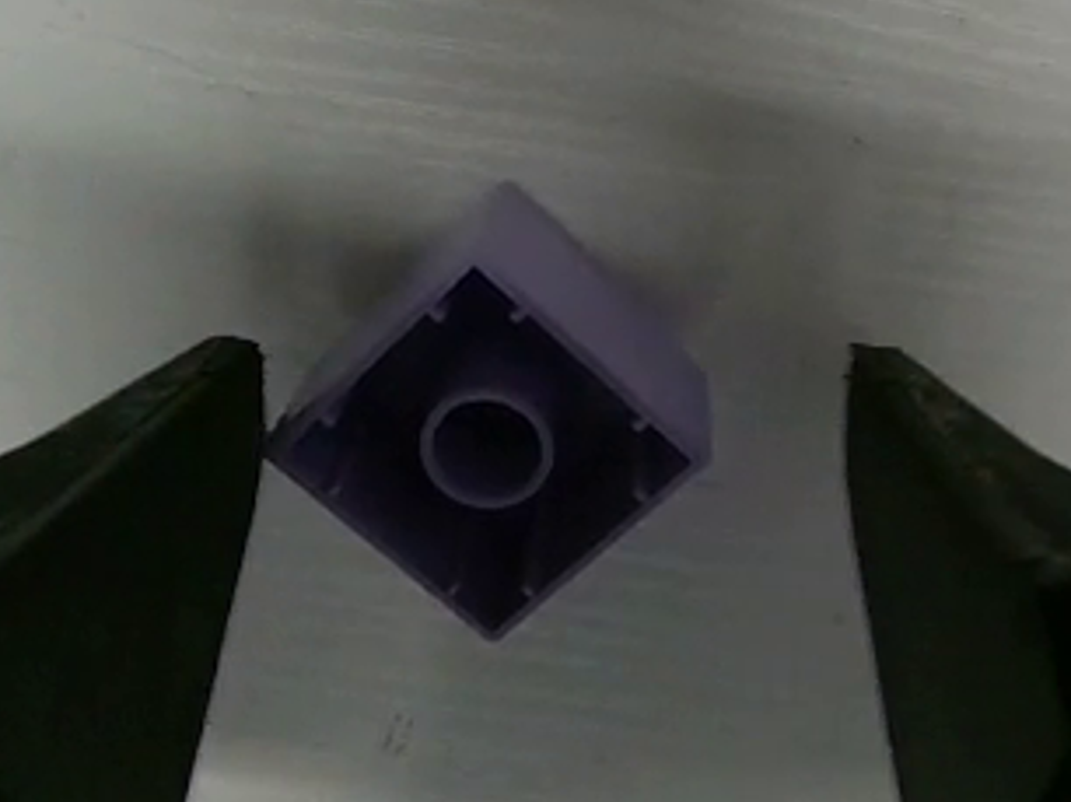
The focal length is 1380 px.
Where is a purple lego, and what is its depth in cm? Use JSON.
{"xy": [509, 415], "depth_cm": 14.2}
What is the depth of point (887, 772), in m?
0.173
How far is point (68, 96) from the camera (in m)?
0.149
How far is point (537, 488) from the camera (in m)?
0.135
